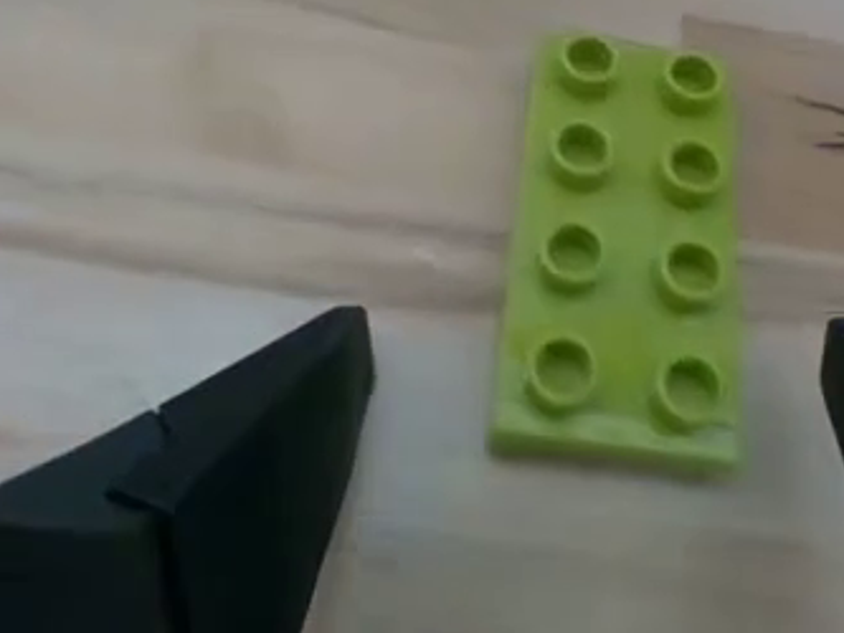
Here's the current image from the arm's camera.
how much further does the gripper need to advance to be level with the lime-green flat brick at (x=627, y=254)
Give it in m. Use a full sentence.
The forward distance from the fingertips along the tool axis to the lime-green flat brick at (x=627, y=254) is 0.010 m.
